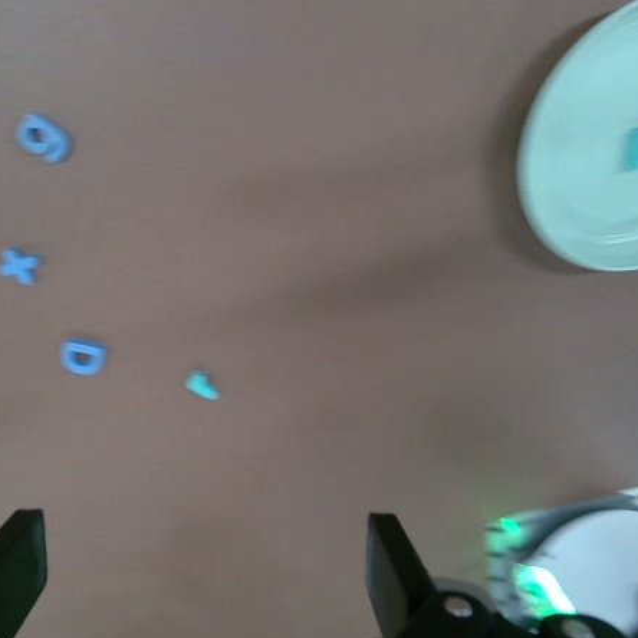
If you want to line up with the green plate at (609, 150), is it a left or a right move? Right
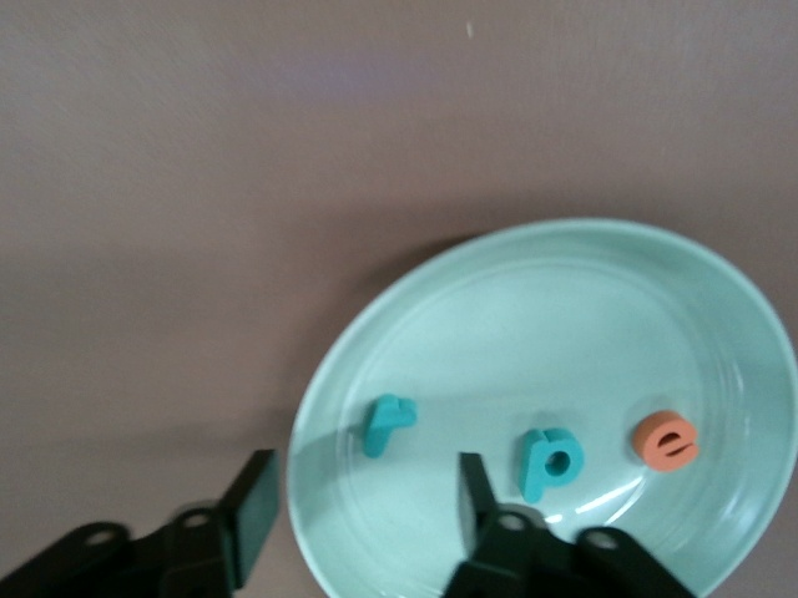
If you want to line up with the green plate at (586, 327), is it a left or a right move? Right
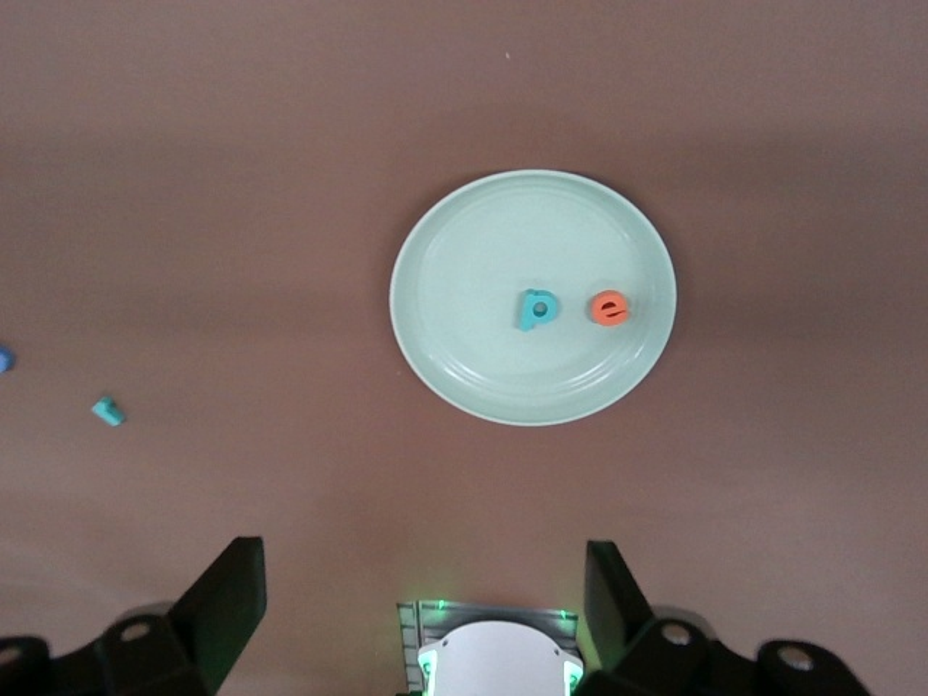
If you want to line up with the green plate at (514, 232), is it a left or a right move? Right
